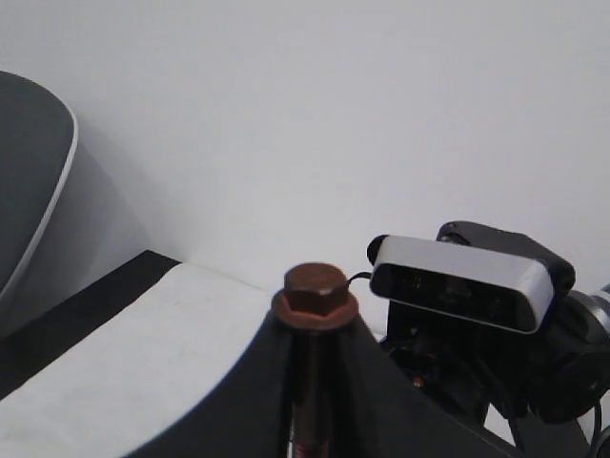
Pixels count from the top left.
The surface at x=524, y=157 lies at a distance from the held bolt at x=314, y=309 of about 58.8cm.
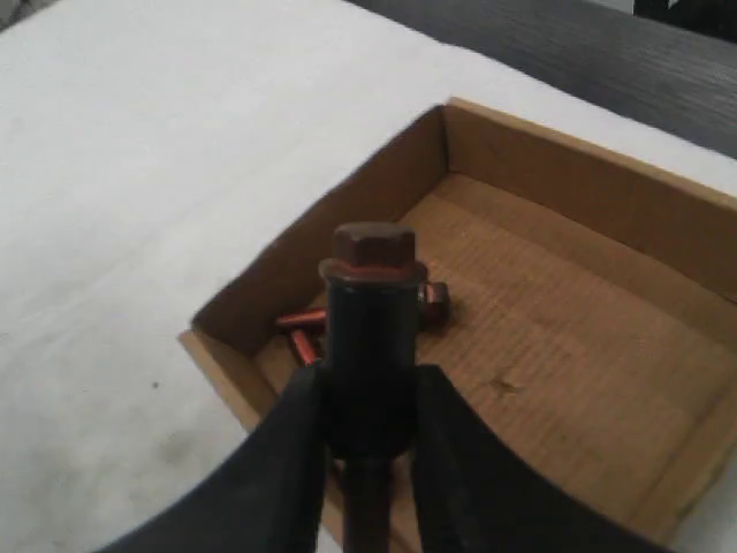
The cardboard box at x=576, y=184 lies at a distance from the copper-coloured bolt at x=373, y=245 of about 14.6cm.
